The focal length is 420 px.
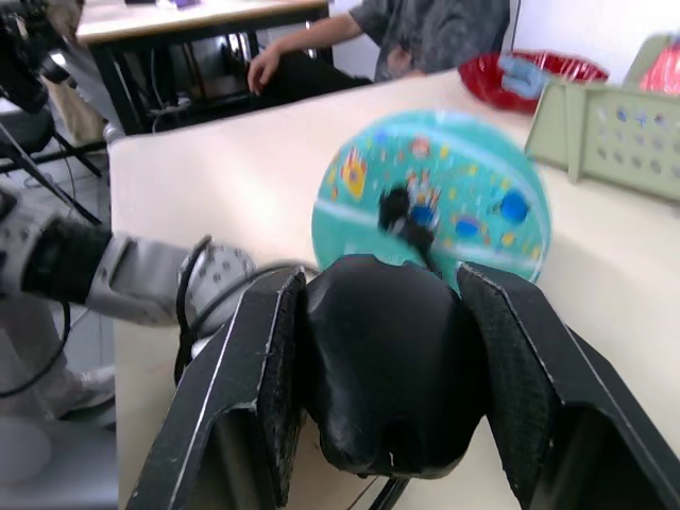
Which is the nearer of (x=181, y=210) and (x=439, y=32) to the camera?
(x=181, y=210)

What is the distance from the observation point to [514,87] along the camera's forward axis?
661mm

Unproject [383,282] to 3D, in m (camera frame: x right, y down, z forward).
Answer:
(0.009, 0.006, 0.083)

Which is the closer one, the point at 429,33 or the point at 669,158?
the point at 669,158

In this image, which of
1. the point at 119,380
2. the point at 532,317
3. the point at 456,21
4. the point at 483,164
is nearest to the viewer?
the point at 532,317

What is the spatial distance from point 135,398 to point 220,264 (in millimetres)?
119

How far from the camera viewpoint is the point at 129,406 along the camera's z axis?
11.68 inches

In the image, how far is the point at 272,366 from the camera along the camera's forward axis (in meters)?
0.06

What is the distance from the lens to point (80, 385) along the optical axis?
1.13 metres

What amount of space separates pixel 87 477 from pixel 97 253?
9.88 inches

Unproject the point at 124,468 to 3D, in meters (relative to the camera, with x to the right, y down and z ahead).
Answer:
(-0.138, 0.140, 0.263)

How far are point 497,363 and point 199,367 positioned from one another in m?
0.05

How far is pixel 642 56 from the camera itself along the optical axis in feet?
1.88

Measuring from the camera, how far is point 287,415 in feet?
0.22

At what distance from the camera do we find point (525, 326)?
0.06m

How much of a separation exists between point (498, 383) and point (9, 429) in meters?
0.47

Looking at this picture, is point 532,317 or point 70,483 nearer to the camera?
point 532,317

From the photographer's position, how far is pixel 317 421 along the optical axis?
71mm

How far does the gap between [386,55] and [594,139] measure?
2.997 feet

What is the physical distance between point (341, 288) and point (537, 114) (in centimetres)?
52.0

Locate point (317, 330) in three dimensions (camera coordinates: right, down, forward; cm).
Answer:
(-0.4, 1.4, 7.5)

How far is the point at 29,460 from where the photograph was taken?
0.37 m

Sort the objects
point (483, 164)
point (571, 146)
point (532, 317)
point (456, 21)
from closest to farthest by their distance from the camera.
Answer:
1. point (532, 317)
2. point (483, 164)
3. point (571, 146)
4. point (456, 21)
